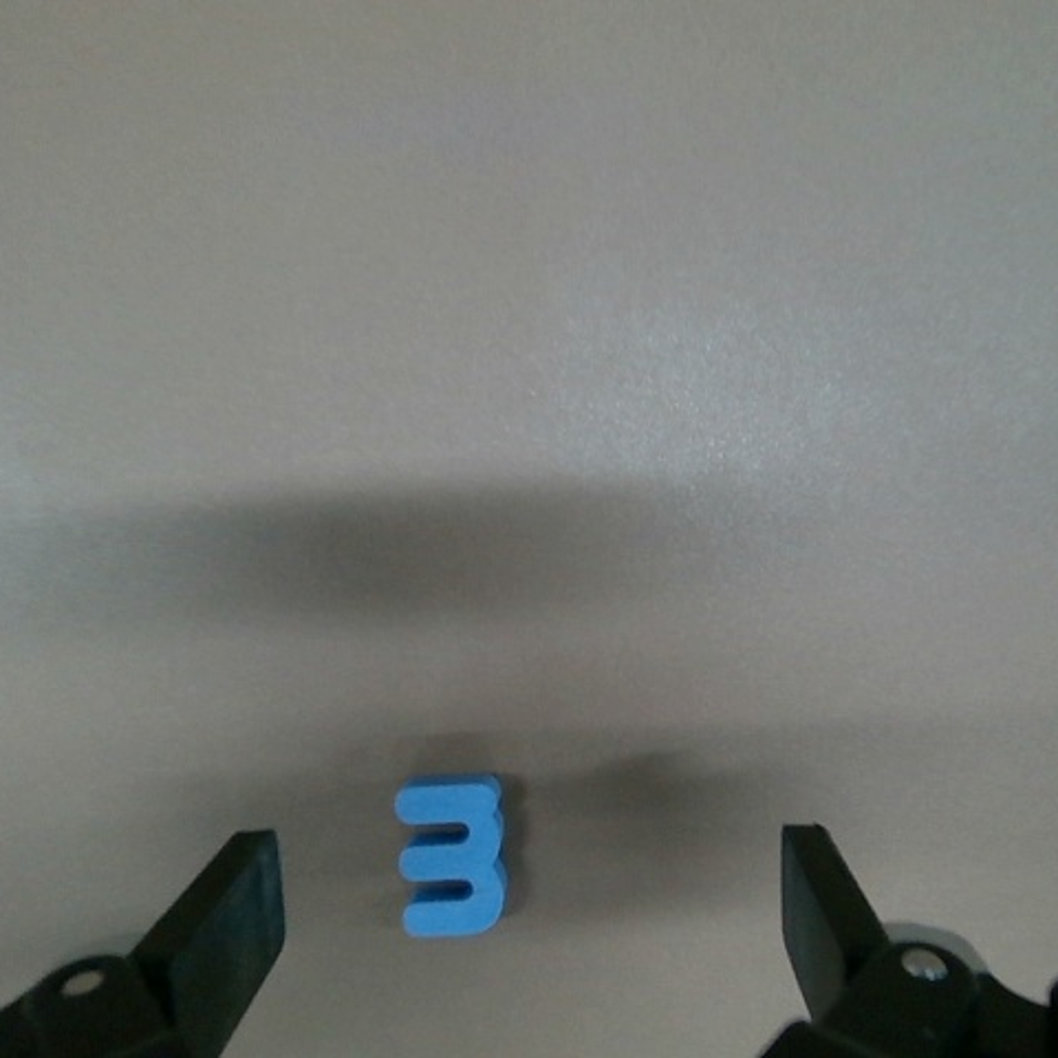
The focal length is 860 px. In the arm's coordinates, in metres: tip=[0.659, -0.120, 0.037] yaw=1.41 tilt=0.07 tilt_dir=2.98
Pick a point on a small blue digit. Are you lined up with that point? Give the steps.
Small blue digit: at (455, 865)
Spot straight below the gripper: (542, 773)
Error right in the picture ≈ -0.020 m
Error up in the picture ≈ -0.019 m
Picture right, in the arm's axes = (cos(yaw), sin(yaw)) = (cos(1.41), sin(1.41)) = (0.160, 0.987)
Picture up, in the arm's axes = (-sin(yaw), cos(yaw)) = (-0.987, 0.160)
Move = error right × picture right + error up × picture up = -0.020 × (0.160, 0.987) + (-0.019) × (-0.987, 0.160) = (0.016, -0.023) m
Goal = tip + move = (0.659, -0.120) + (0.016, -0.023) = (0.675, -0.143) m
Distance to move = √(0.016² + (-0.023)²) = 0.028 m
Lined up (within 0.02 m)? 0.028 ≥ 0.02, so no
